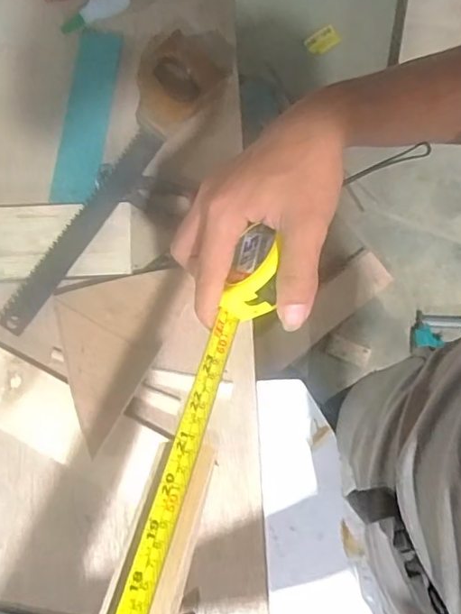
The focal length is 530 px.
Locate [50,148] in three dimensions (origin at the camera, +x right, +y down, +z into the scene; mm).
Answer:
(-209, -184, 590)

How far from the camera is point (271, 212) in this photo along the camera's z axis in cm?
31.2

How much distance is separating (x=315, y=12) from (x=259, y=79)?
0.966ft

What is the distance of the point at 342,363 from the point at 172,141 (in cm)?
98.6

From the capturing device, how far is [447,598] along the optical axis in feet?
1.096

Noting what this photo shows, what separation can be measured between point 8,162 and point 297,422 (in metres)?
0.432

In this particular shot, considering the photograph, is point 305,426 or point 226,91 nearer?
point 305,426

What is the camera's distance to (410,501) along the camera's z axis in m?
0.360

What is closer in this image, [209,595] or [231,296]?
[231,296]

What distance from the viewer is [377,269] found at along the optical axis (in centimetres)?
151.2

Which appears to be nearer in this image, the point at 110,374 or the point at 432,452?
the point at 432,452

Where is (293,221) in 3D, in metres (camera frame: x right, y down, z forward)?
(0.037, -0.050, 0.307)

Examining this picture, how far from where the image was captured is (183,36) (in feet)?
2.018

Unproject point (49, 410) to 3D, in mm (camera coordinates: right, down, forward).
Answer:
(-182, 103, 529)

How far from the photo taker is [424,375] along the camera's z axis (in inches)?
15.87

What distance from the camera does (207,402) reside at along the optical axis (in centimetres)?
33.3

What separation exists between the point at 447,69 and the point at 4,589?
57.9 centimetres

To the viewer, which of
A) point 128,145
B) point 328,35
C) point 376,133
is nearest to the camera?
point 376,133

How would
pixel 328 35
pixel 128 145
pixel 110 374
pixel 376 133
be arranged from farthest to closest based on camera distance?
pixel 328 35 > pixel 128 145 > pixel 110 374 > pixel 376 133

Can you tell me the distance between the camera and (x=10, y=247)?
547 millimetres

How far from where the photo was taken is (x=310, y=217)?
0.305 m

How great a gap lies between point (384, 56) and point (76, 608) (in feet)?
6.071

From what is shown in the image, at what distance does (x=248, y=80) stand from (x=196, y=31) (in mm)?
1072
